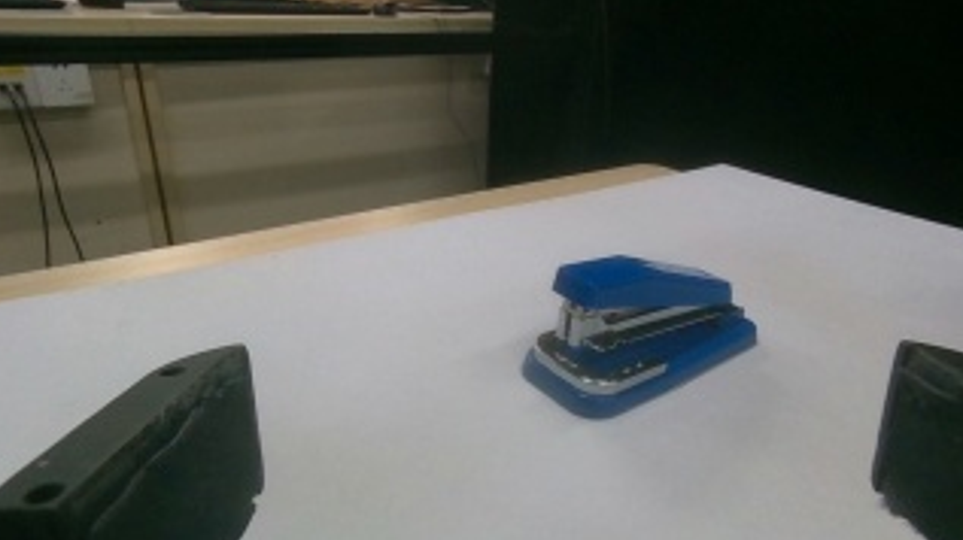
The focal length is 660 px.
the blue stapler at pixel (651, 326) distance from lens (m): 0.33
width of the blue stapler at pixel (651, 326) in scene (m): 0.07
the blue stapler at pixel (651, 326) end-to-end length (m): 0.11
